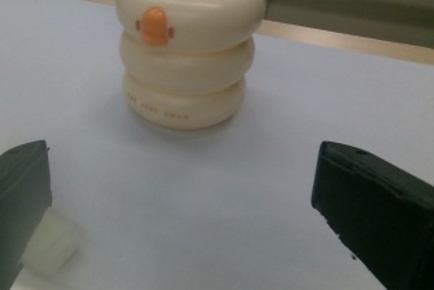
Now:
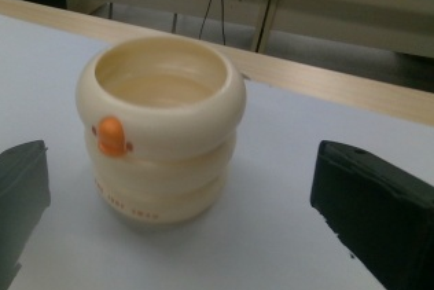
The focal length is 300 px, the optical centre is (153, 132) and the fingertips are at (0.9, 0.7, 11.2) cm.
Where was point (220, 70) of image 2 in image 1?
out of view
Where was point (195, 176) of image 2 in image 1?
[223, 73]
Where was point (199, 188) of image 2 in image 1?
[225, 91]
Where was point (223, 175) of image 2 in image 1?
[243, 84]
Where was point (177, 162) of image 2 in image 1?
[210, 55]
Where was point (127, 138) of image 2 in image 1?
[169, 24]
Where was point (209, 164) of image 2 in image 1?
[234, 62]
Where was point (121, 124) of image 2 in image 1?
[164, 12]
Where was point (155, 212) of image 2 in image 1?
[187, 113]
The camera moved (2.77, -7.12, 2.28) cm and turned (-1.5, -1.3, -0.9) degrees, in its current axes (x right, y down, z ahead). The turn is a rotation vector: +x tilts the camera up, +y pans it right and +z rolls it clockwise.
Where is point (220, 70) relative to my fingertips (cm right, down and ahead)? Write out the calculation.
In image 1: out of view, so can't triangulate
Depth: about 18.7 cm
Right of the camera = (x - centre x) * depth / focal length = (220 - 153) * 18.7 / 300 = 4.2 cm
Down from the camera = (y - centre y) * depth / focal length = (70 - 132) * 18.7 / 300 = -3.9 cm
From the fingertips = (right, down, depth) - fingertips = (4.2, -3.9, 18.7) - (0.9, 0.7, 11.2) = (3.3, -4.6, 7.5) cm
Would the fingertips close on that exact spot? no
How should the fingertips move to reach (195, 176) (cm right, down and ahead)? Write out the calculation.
In image 1: (223, 73)
Lens distortion: small
Without the rotation = (223, 73) rotated by (1.5, 1.3, 0.9) degrees = (232, 66)
Disparity in y = 66 - 176 = -110 px
Pixels from centre = 66 - 132 = -66 px
Depth = (focal length * move down - pixels from centre * move ahead) / disparity = (300 * (-7.12) - (-66) * 2.28) / (-110) = (-2136 - (-150.48)) / (-110) = -1985.52 / (-110) = 18.1 cm
Right of the camera = (x - centre x) * depth / focal length = (195 - 153) * 18.1 / 300 = 2.5 cm
Down from the camera = (y - centre y) * depth / focal length = (176 - 132) * 18.1 / 300 = 2.7 cm
From the fingertips = (right, down, depth) - fingertips = (2.5, 2.7, 18.1) - (0.9, 0.7, 11.2) = (1.6, 2.0, 6.9) cm
Would the fingertips close on that exact spot? no
